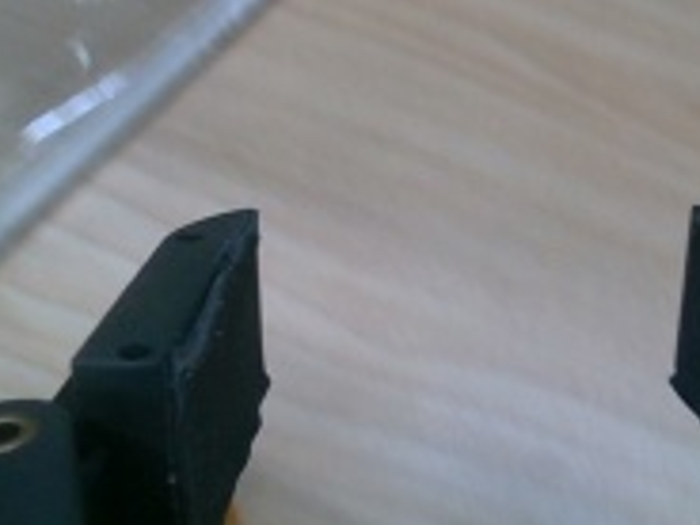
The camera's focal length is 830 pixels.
**What depth would a depth sensor at the camera report for point (x=283, y=104) in centimeters? Number only.**
23

**Please report the distance between the lens and point (x=481, y=131). I need it in centimeters. Number only.**
23

**What's the distance between point (x=481, y=131) and point (x=469, y=367) in centimeters? Number only.**
7

**What's the distance from my viewpoint to point (x=469, y=367) in centimeters? Number only.**
18

